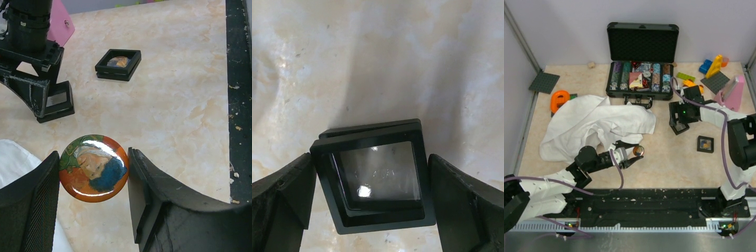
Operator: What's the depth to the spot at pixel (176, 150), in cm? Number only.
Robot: 31.8
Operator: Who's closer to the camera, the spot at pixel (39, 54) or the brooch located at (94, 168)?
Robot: brooch located at (94, 168)
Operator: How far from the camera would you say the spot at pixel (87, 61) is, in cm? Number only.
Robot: 49.6
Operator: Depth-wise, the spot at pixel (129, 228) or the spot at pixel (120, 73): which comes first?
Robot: spot at pixel (129, 228)
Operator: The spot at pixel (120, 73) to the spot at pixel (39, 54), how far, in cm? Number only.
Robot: 15.7
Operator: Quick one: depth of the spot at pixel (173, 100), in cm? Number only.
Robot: 37.7
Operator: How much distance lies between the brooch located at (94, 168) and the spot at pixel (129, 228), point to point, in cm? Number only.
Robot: 16.2
